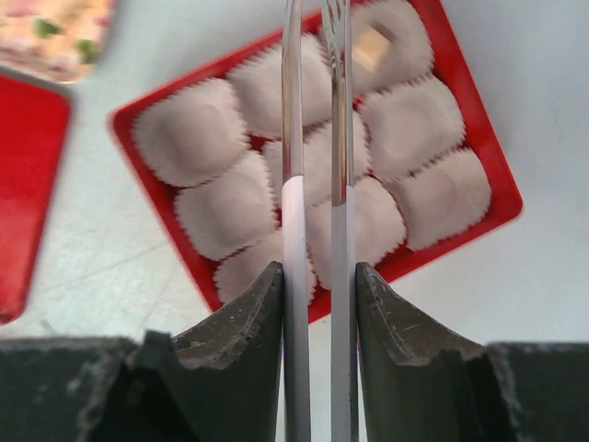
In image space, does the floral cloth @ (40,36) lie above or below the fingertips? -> Above
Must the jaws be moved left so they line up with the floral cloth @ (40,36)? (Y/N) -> Y
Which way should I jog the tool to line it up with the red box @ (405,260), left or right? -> Right
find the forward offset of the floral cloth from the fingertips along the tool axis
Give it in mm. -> ~231 millimeters
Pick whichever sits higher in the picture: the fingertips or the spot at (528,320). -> The fingertips
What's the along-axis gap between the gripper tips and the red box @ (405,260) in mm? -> ~103 millimeters
